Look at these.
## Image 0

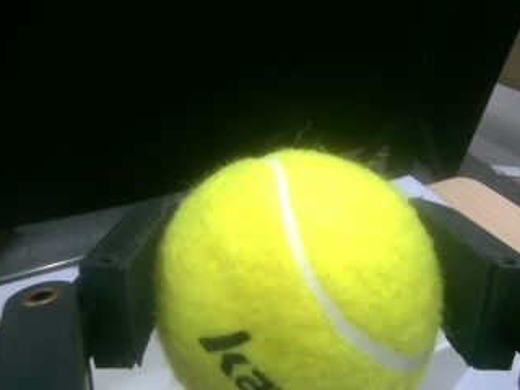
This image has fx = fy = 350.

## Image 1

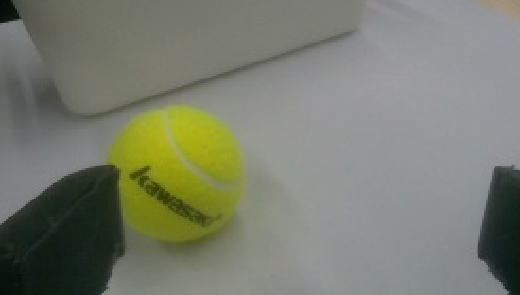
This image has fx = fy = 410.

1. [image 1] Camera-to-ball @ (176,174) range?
Somewhere near 174 mm.
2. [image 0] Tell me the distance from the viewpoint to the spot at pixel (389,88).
That's 1118 mm.
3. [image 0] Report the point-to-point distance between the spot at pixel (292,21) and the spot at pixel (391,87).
I'd say 434 mm.
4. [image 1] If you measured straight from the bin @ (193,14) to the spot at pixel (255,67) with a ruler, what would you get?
I'd say 75 mm.
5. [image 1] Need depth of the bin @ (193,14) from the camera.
Its depth is about 284 mm.
